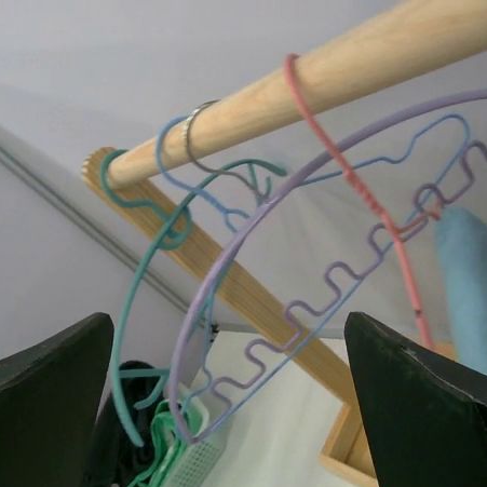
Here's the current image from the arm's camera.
Q: how far do I still have to push forward to be even with the wooden rod at (419, 37)
Measure in centimetres.
A: The wooden rod at (419, 37) is 8.4 centimeters ahead.
Q: For alignment with the wooden rod at (419, 37), is a rightward move of the end effector required? (Y/N)
A: Y
